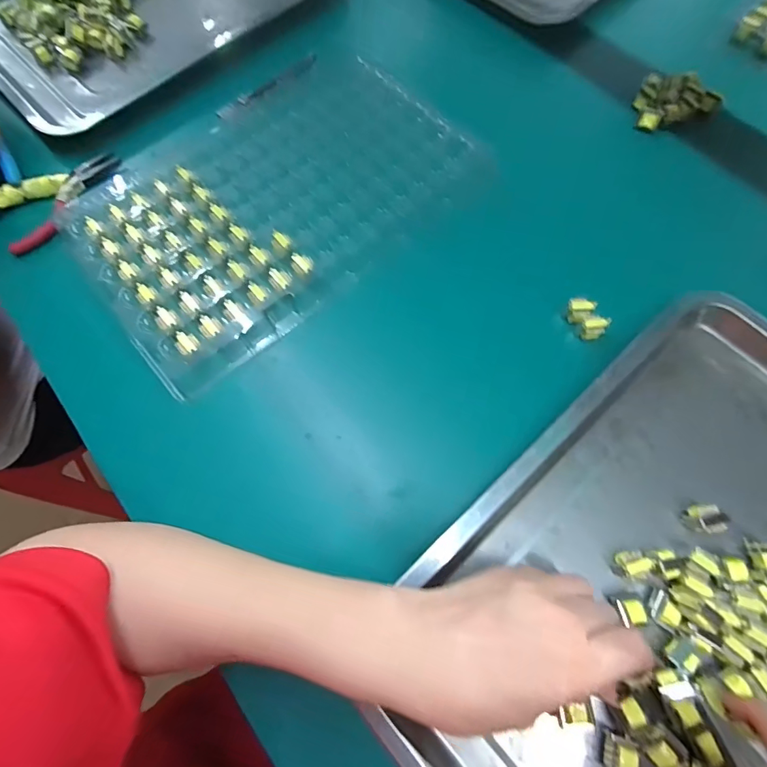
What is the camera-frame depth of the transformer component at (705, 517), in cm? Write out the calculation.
Edge pixels: (680, 519), (730, 519)
Physical size parallel to the image plane: about 3.4 cm
Apparent size = 730 - 680 = 50 px
Focal length: about 410 px
Distance = focal length * physical size / apparent size = 410 * 3.4 / 50 = 27.9 cm
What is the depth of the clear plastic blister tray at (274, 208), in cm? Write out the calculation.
Edge pixels: (123, 330), (442, 116)
Physical size parallel to the image plane: about 35.4 cm
Apparent size = sqrt((442 - 123)^2 + (330 - 116)^2) = 384 px
Distance = focal length * physical size / apparent size = 410 * 35.4 / 384 = 37.8 cm
